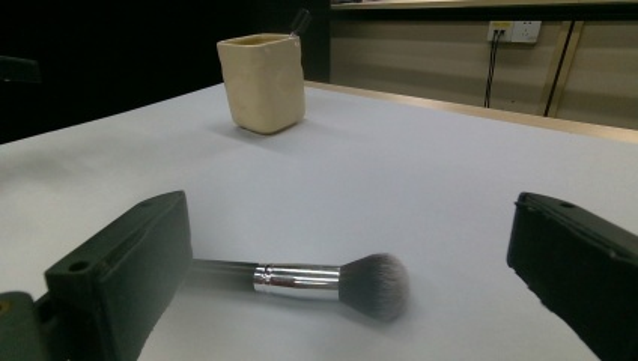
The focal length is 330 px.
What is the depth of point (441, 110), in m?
0.45
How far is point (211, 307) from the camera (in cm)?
19.4
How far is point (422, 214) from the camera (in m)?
0.26
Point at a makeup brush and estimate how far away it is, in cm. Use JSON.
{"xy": [366, 283], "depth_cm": 17.3}
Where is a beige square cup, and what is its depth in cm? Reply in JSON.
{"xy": [259, 57], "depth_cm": 36.4}
